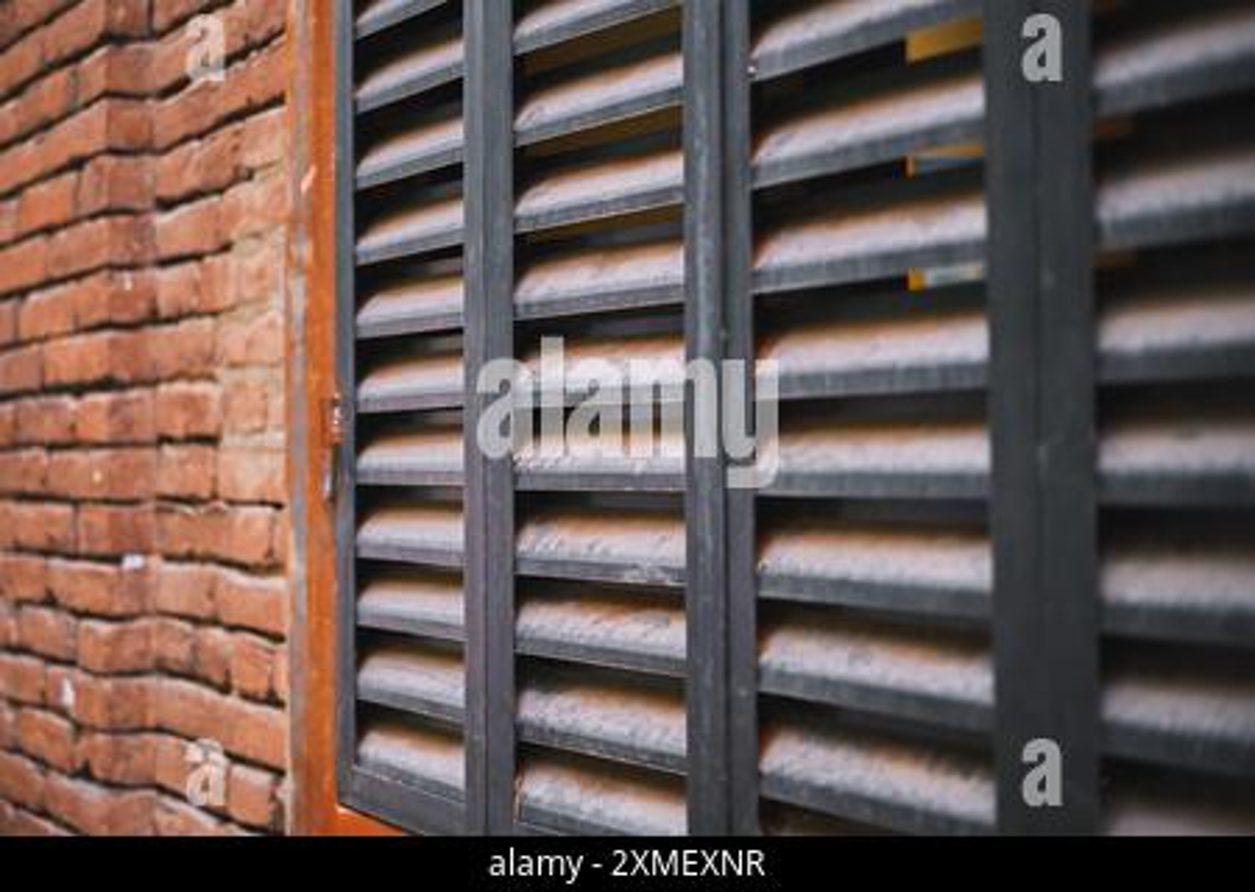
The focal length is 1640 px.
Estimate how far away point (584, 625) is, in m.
1.56
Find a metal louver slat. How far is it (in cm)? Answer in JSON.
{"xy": [601, 98], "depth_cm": 155.4}
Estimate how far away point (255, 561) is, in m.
1.91
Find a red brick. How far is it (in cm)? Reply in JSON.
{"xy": [224, 723], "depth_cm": 196.1}
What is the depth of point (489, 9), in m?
1.64
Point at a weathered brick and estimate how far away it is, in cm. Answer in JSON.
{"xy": [99, 589], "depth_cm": 209.7}
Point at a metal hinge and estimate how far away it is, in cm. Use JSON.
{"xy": [333, 447], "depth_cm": 181.5}
